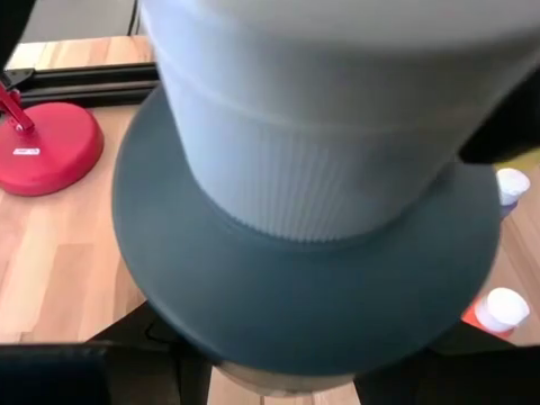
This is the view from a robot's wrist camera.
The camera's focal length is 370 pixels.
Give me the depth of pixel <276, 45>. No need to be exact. 4 cm
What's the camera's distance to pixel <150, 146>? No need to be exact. 8 cm
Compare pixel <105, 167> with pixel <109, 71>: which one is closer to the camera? Pixel <105, 167>
